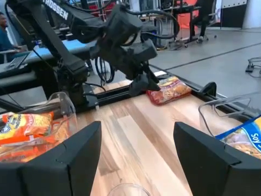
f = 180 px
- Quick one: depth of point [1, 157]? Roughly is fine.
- 15 inches.
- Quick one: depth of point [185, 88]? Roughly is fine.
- 23 inches.
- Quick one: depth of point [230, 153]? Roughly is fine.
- 3 inches.
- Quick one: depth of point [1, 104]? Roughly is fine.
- 20 inches.
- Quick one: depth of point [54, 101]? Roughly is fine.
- 22 inches.
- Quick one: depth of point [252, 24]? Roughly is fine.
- 206 inches.
